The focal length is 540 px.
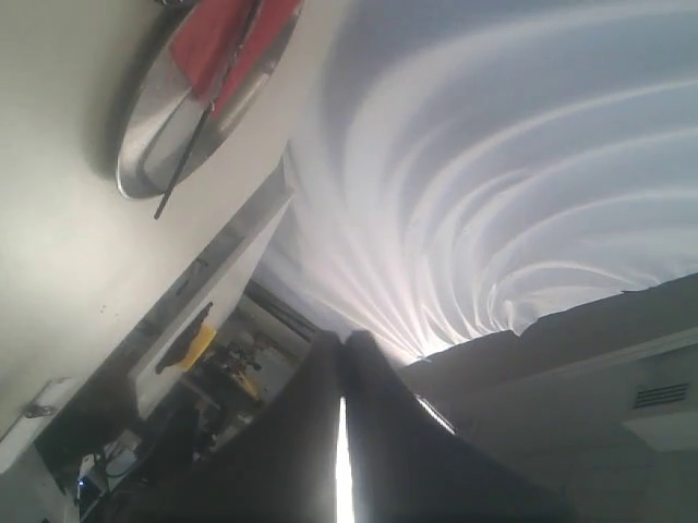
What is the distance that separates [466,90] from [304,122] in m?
0.638

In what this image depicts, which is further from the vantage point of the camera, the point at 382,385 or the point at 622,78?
the point at 622,78

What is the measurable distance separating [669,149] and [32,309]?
1122 millimetres

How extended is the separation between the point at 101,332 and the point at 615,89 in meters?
1.008

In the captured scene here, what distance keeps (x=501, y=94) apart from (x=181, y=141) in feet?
2.829

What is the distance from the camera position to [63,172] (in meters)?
0.385

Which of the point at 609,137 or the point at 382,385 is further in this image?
the point at 609,137

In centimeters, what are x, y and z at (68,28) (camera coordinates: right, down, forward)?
(-14.9, -11.2, 29.0)

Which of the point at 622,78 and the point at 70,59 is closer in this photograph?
the point at 70,59

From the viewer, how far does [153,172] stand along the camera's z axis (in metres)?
0.529

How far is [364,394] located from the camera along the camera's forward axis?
8.8cm

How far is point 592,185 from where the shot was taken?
1.230 meters

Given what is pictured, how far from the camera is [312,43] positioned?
0.802m

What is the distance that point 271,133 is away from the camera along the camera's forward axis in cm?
94.2

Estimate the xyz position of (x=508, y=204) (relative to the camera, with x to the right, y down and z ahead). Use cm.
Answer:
(42.3, -8.7, 140.9)

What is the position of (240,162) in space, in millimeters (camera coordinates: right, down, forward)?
(-175, -122, 878)

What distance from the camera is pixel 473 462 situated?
0.221 ft

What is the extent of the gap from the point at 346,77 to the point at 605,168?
708mm

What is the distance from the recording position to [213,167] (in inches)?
29.35

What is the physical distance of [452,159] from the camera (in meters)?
1.427

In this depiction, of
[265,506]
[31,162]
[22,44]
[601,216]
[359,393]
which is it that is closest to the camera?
[265,506]

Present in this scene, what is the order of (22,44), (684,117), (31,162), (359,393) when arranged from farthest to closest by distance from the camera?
(684,117) > (31,162) > (22,44) > (359,393)

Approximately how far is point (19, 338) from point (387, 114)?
1137mm
